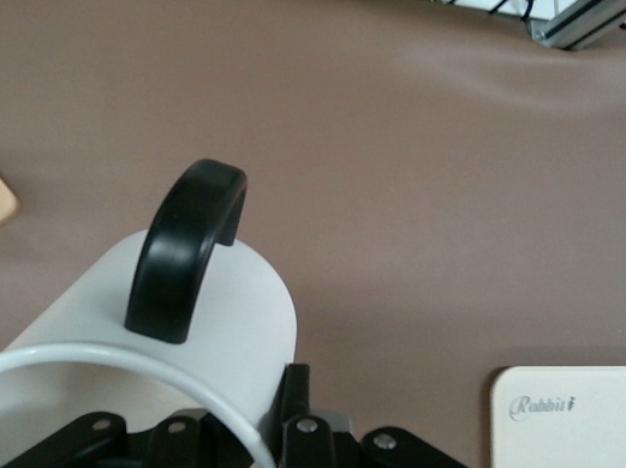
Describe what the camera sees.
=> A white mug with a black handle lies on its side over a plain brown surface, with black gripper parts at the bottom of the view. A pale object with rounded corners and printed lettering is at the lower right. Part of a metal bar shows at the top right, and the tip of a tan object shows at the left edge.
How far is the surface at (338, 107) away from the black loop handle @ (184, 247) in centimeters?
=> 44.5cm or so.
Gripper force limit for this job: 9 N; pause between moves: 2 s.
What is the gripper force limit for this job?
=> The gripper force limit is 9 N.
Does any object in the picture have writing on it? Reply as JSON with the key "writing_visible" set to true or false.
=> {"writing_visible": true}
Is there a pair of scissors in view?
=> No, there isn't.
